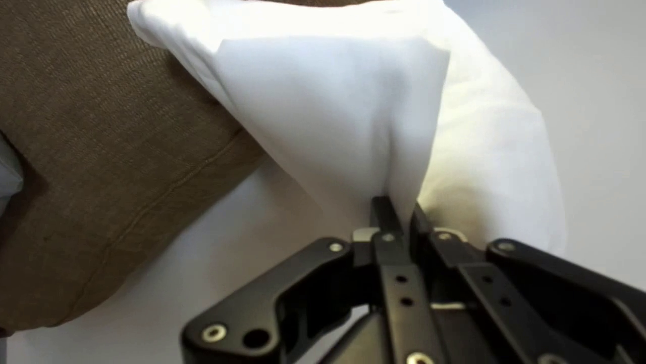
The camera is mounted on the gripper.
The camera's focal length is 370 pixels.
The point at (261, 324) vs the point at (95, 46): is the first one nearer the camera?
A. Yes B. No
A
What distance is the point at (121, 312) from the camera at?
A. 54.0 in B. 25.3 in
B
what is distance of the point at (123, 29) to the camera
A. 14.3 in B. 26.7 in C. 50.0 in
A
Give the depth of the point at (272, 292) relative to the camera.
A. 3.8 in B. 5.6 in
A
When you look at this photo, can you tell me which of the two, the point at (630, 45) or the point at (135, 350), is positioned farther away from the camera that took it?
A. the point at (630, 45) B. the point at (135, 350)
B
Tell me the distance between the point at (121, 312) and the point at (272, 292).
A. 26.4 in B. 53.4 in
A
